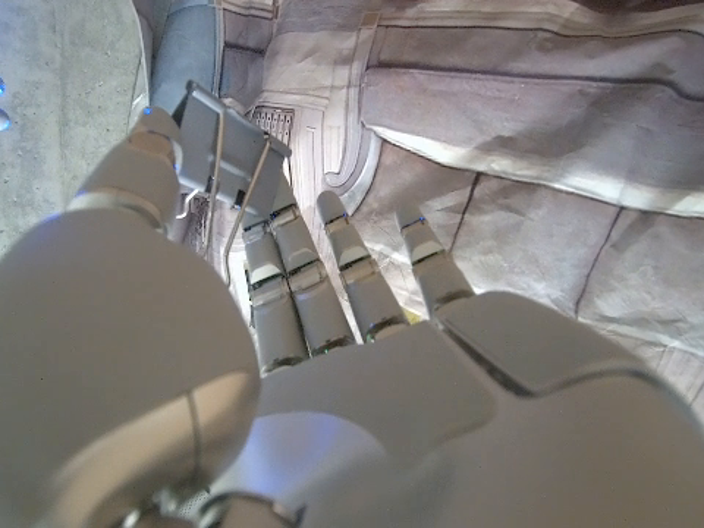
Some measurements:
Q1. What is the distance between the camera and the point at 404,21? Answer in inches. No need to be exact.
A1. ~19 inches

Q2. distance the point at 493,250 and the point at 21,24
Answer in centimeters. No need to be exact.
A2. ~83 centimeters

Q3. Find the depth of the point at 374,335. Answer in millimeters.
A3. ~115 millimeters

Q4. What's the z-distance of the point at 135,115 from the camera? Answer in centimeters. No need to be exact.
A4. ~69 centimeters

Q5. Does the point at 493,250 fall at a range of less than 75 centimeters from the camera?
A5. Yes

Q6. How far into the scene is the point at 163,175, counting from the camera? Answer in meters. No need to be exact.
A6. ~0.08 meters

